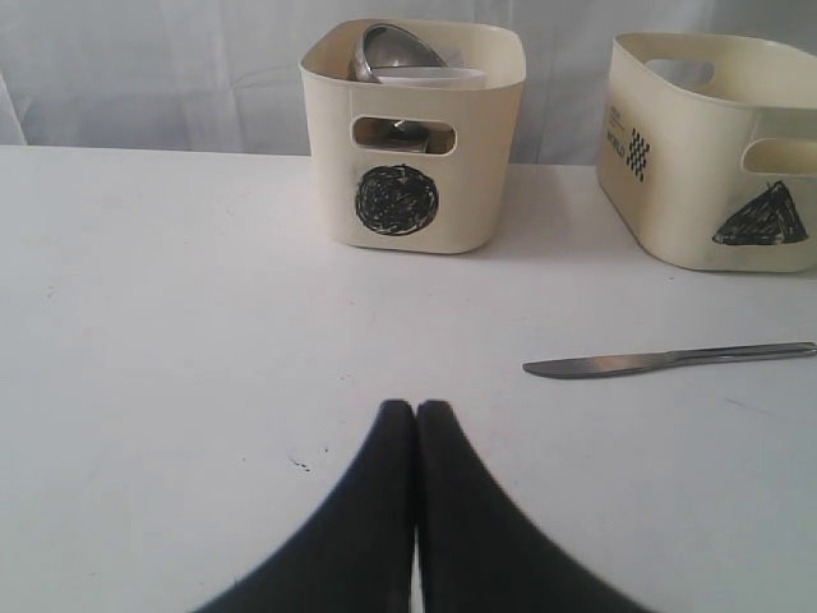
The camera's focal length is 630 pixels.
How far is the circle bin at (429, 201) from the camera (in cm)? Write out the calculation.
True size ≈ 18.6 cm
Opposite edges: (309, 129), (510, 141)
Apparent size = sqrt((510 - 309)^2 + (141 - 129)^2) = 201 px
Distance from the camera = focal length * true size / apparent size = 630 * 18.6 / 201 = 58.3 cm
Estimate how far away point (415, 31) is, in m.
0.750
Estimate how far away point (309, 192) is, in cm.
71.7
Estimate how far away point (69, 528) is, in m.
0.328
